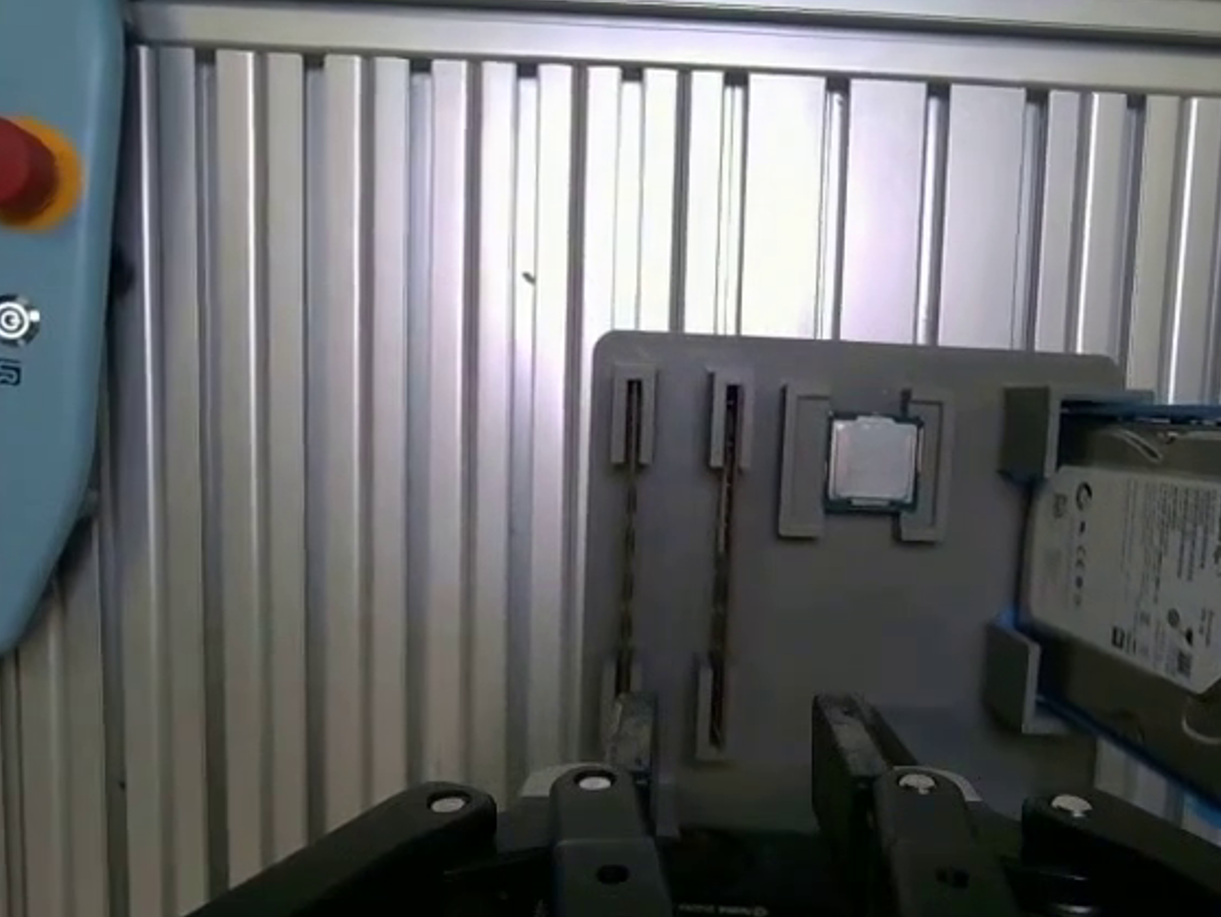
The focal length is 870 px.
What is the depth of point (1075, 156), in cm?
33.6
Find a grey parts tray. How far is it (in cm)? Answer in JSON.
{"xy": [874, 594], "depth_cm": 34.1}
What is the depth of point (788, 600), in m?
0.339
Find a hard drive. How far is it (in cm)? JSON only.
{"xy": [1193, 532], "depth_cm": 24.0}
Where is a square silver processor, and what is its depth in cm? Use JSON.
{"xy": [874, 462], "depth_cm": 32.5}
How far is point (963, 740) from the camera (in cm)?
34.8
